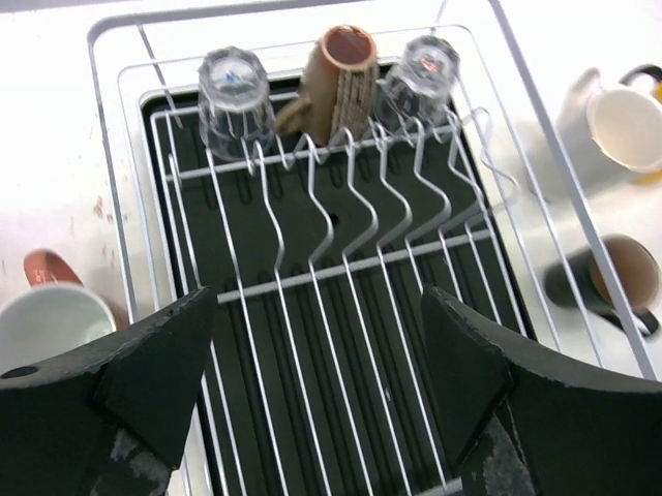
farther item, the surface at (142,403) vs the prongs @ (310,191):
The prongs @ (310,191).
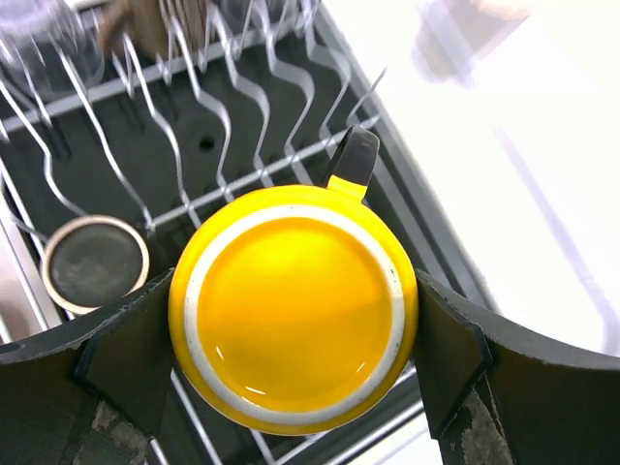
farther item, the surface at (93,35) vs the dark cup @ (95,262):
The surface at (93,35).
